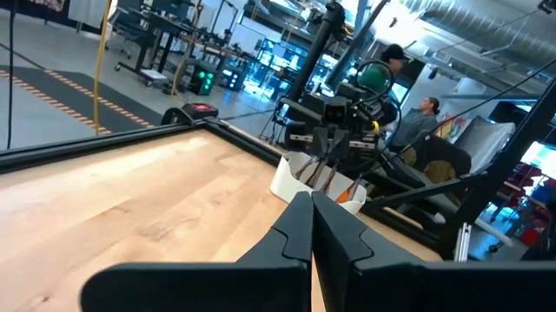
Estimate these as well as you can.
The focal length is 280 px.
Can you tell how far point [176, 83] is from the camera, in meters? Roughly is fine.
4.25 m
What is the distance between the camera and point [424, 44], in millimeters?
4602 mm
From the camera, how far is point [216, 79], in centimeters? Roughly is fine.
459 cm
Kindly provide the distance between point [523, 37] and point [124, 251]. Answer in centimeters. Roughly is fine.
490 cm
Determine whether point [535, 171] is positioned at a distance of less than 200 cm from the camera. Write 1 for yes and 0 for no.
0
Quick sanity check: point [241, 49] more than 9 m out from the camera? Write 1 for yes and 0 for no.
0
